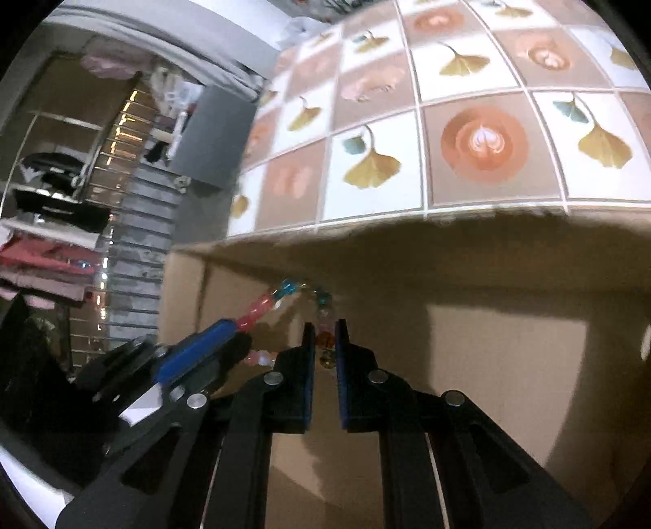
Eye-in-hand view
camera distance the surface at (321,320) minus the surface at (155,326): -1.89 m
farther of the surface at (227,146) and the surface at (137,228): the surface at (137,228)
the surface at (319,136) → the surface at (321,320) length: 0.18 m
